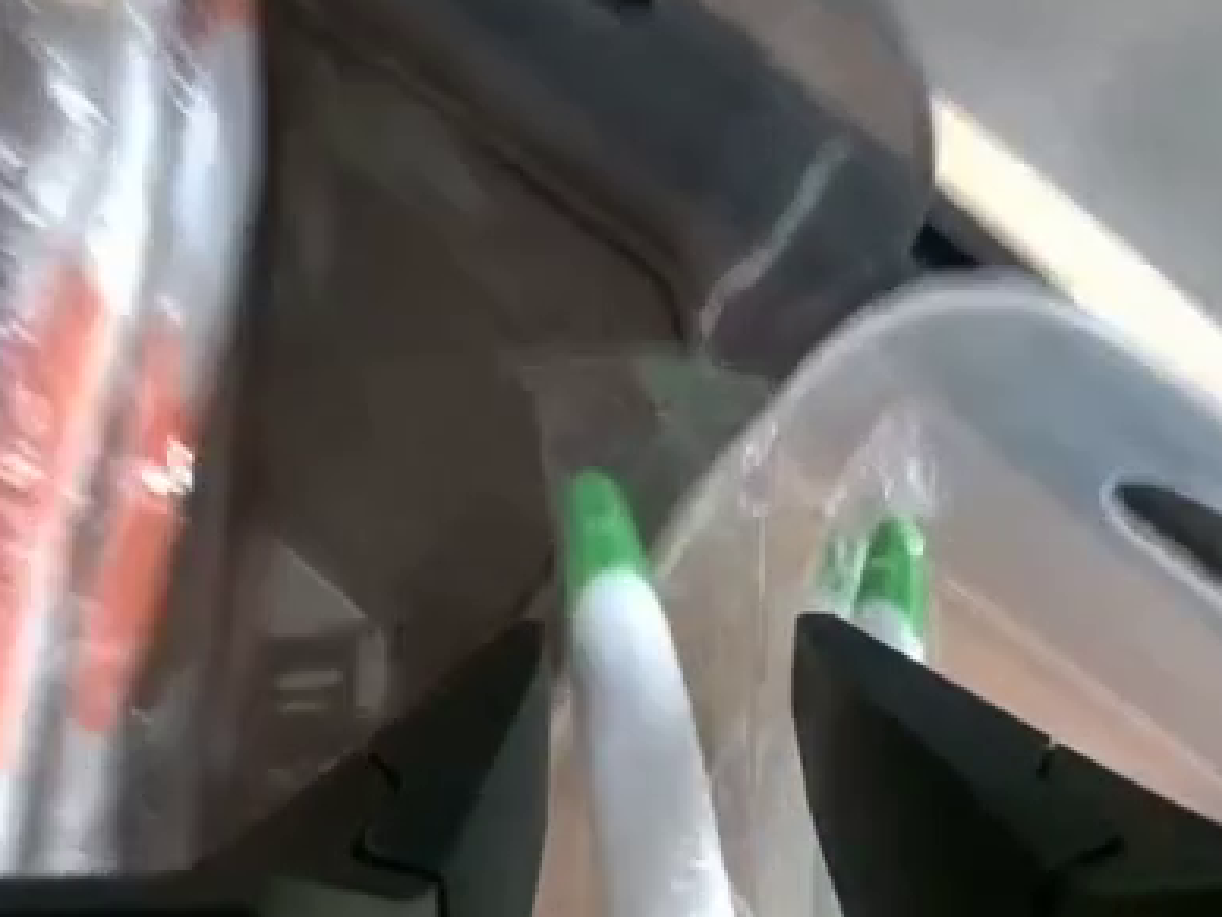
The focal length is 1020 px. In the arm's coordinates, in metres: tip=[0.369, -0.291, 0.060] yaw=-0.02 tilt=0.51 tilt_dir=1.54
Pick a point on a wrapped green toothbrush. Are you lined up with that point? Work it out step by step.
Wrapped green toothbrush: at (631, 697)
Spot straight below the gripper: (678, 655)
Offset right in the image: about -0.006 m
Offset up in the image: about -0.004 m
Image right, in the arm's axes = (cos(yaw), sin(yaw)) = (cos(-0.02), sin(-0.02)) = (1.000, -0.020)
Image up, in the arm's axes = (-sin(yaw), cos(yaw)) = (0.020, 1.000)
Move = offset right * image right + offset up * image up = -0.006 * (1.000, -0.020) + (-0.004) * (0.020, 1.000) = (-0.006, -0.004) m
New position = tip + move = (0.369, -0.291) + (-0.006, -0.004) = (0.363, -0.295) m
Distance to move = sqrt((-0.006)^2 + (-0.004)^2) = 0.007 m
Lined up (within 0.02 m)? 0.007 < 0.02, so yes
